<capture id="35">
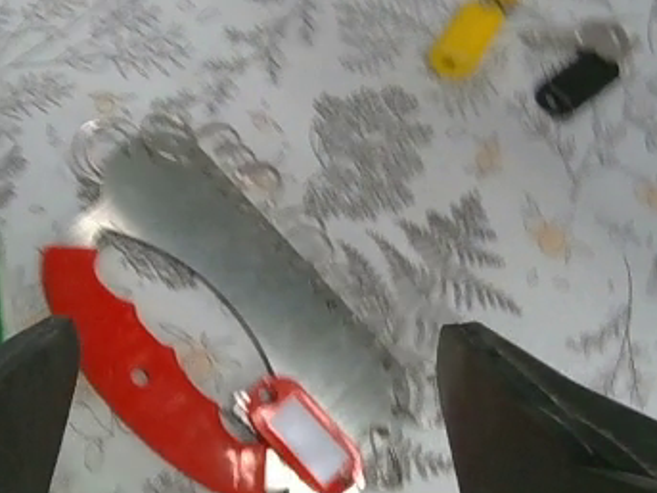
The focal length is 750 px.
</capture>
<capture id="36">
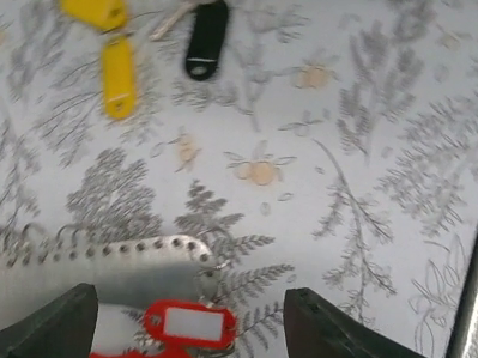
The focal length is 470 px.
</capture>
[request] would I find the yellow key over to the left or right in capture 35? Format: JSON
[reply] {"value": "right"}
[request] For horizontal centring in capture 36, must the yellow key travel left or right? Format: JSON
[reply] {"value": "right"}
